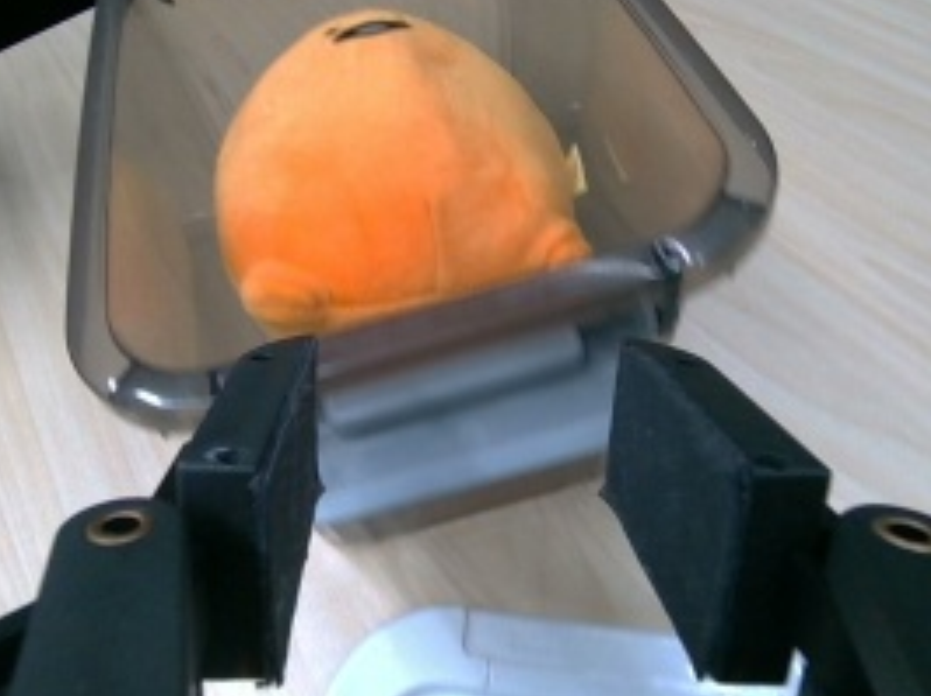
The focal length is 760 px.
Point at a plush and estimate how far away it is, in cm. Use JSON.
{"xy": [386, 166], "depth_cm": 22.7}
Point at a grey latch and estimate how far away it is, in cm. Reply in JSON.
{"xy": [456, 407], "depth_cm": 16.7}
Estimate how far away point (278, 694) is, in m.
0.242
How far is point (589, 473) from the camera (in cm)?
26.4
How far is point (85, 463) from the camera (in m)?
0.311
